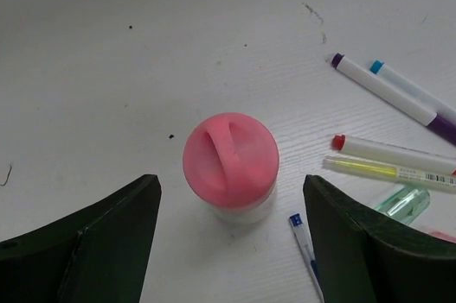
In which direction, right or left, would the blue pen at (x=302, y=235) travel across the frame if it were brought toward the middle?
Left.
If the two vertical halves of the frame changed places, would the yellow pen at (x=351, y=166) be found to the right of the centre line?
No.
With the camera held level facing south, which way from centre lies the yellow pen at (x=351, y=166), west or east?
West.
